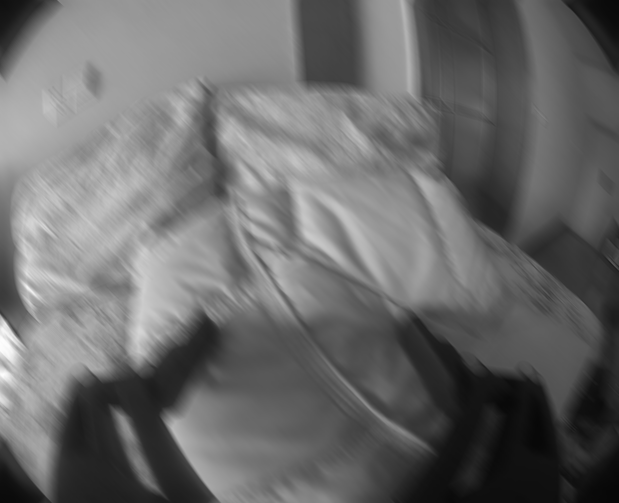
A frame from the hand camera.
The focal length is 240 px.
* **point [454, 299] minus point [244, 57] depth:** -10 in
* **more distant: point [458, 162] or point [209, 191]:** point [458, 162]
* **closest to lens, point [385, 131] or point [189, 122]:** point [189, 122]
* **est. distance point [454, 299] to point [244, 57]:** 23 in
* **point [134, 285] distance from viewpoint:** 14 in
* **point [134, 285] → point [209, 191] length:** 9 in
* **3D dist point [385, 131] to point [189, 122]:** 15 in
